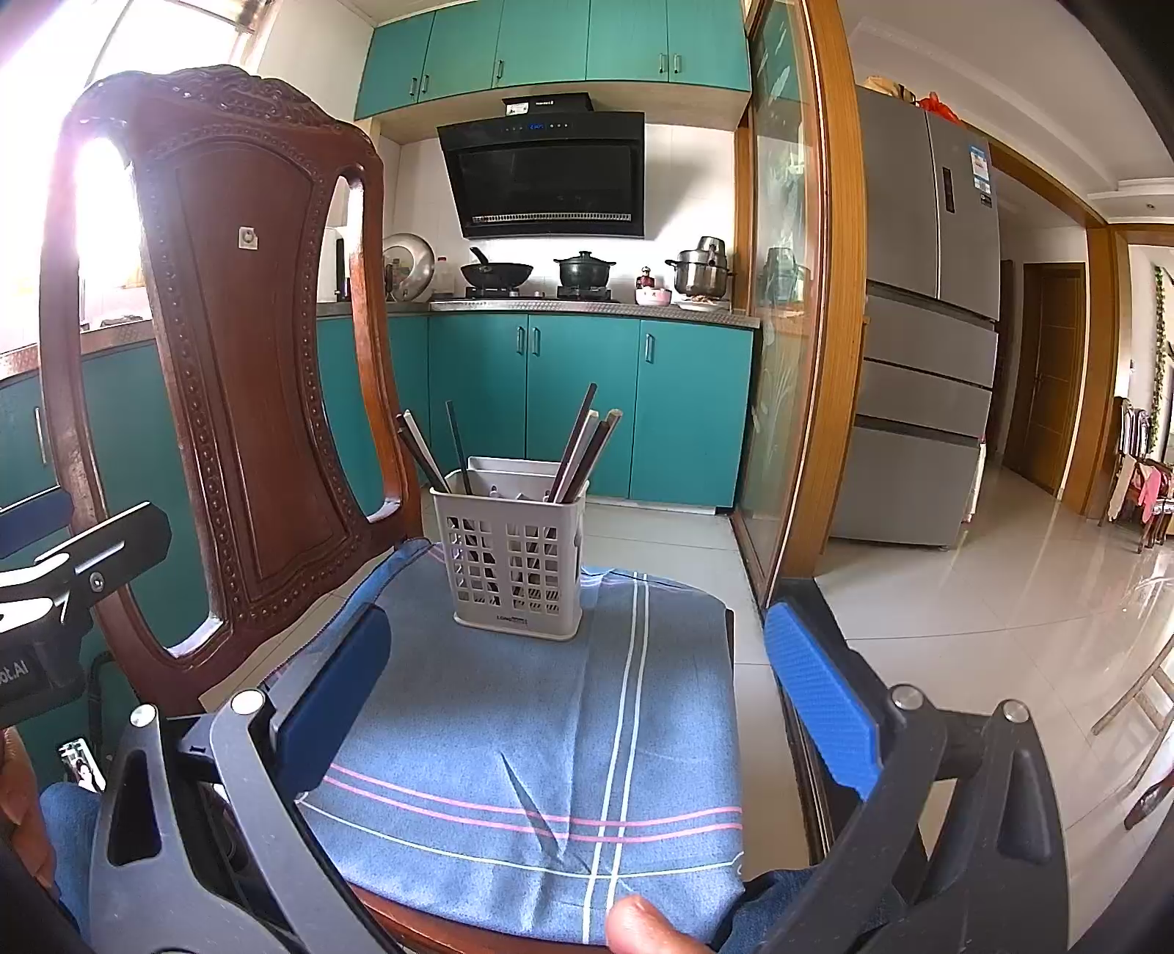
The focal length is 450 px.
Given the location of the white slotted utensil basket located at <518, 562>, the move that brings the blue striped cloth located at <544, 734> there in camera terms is 1.2 in left, 4.8 in up and 4.1 in forward.
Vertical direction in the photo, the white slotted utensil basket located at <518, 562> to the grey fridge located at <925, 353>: up.
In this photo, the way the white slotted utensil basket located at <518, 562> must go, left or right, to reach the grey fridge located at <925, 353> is right.
